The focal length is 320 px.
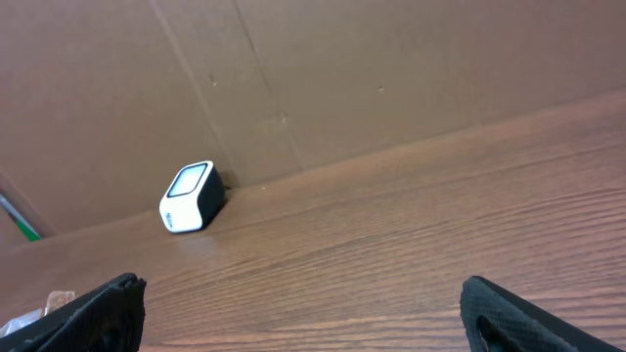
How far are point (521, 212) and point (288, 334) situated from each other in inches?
11.16

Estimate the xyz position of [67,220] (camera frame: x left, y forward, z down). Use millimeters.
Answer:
(671, 870, 127)

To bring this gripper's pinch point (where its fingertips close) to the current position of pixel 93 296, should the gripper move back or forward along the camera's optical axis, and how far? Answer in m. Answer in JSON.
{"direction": "back", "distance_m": 0.021}

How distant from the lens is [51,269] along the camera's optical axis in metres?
0.659

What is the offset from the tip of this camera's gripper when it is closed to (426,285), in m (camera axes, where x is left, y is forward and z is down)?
(-0.114, 0.213, 0.073)

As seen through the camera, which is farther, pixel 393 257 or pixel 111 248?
pixel 111 248

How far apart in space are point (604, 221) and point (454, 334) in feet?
0.627

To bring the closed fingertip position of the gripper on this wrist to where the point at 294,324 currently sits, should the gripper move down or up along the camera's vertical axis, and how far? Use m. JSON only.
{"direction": "down", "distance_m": 0.117}

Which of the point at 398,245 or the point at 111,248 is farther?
the point at 111,248

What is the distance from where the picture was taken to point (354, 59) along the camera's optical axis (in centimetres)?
55.0

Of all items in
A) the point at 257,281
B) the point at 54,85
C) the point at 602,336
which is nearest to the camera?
the point at 602,336

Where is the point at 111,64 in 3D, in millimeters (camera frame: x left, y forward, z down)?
(392, 622, -219)

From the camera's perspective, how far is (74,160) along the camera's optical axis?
0.762m

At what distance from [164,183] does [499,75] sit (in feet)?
2.361

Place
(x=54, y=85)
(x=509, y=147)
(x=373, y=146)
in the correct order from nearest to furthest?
(x=509, y=147) < (x=373, y=146) < (x=54, y=85)

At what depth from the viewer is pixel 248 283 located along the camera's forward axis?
40.3 centimetres

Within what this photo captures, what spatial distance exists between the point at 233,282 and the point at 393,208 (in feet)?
0.774

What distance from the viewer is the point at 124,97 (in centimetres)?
65.4

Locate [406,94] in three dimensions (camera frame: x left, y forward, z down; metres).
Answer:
(-0.172, 0.565, -0.143)

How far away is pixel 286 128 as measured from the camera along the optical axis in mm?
630

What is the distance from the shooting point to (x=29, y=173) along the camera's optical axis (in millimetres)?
810

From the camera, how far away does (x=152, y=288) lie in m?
0.465

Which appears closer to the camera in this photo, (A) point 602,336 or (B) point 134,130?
(A) point 602,336

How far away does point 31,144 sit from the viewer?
759mm

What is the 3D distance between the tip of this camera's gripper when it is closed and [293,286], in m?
0.290

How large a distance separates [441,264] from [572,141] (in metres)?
0.285

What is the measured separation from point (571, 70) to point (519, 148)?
18.4 centimetres
